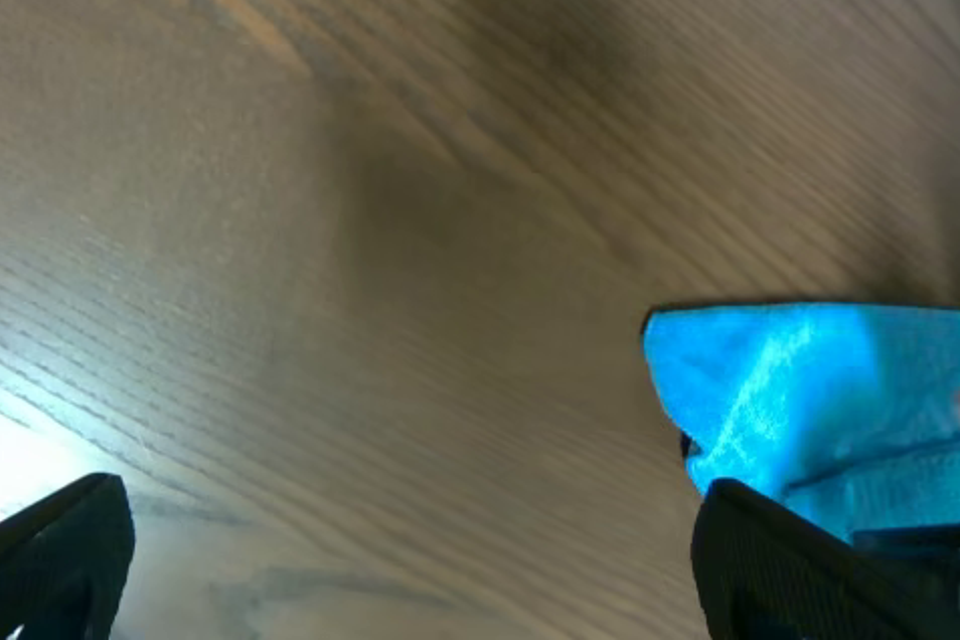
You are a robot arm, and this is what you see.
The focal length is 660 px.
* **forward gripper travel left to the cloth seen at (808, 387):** 0.213 m.
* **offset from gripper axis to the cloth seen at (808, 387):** Right by 0.212 m, down by 0.131 m.
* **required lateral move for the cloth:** Right.
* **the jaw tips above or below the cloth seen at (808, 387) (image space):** Below.
